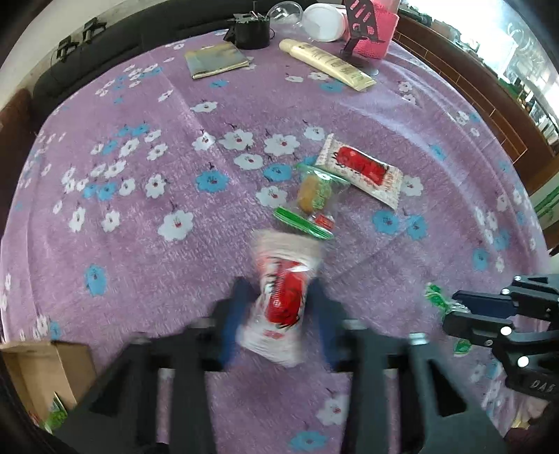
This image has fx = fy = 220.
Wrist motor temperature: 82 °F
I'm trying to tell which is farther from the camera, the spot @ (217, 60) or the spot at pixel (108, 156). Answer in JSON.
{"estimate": "spot @ (217, 60)"}
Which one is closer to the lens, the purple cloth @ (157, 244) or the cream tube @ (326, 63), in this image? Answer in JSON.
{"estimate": "purple cloth"}
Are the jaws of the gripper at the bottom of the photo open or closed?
Open, with a gap between them
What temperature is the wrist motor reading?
82 °F
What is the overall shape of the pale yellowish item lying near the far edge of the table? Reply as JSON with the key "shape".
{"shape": "long and narrow"}
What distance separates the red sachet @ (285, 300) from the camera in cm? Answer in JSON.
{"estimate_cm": 10.2}
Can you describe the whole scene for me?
A table is covered with a floral cloth, and several small wrapped items lie on it, with a blurry dark gripper reaching in from the bottom. Another dark robot gripper is at the right edge, near a small green and white item. A pale tube, a flat packet and some other objects sit towards the far edge, and part of a cardboard box shows at the lower left.
